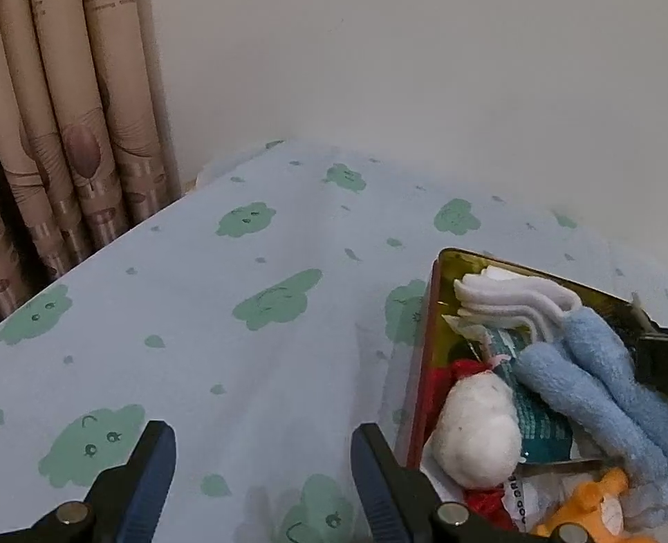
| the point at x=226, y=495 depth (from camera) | 0.169 m |
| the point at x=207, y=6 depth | 0.487 m |
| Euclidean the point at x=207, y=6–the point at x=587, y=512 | 0.639 m |
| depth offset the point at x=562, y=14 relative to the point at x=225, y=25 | -0.171 m |
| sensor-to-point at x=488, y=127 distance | 0.434 m |
